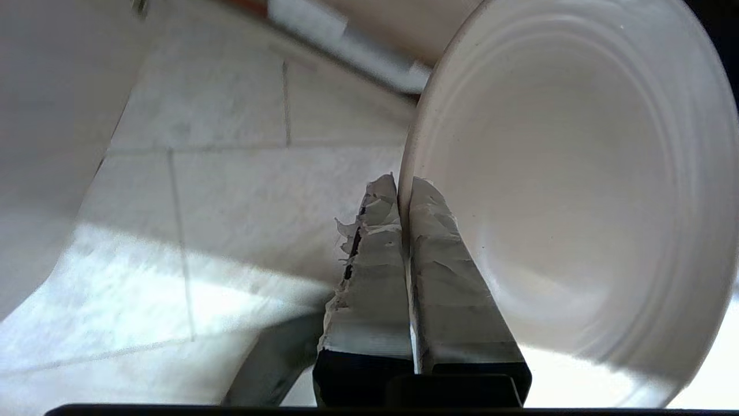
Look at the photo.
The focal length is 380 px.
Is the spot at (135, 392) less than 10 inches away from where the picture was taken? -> no
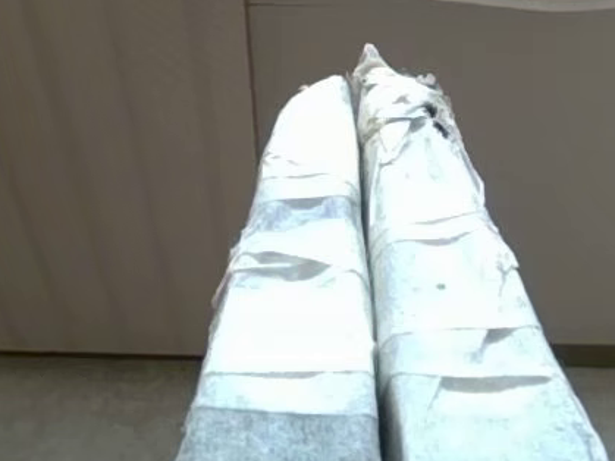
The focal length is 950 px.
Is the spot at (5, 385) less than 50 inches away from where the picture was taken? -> yes
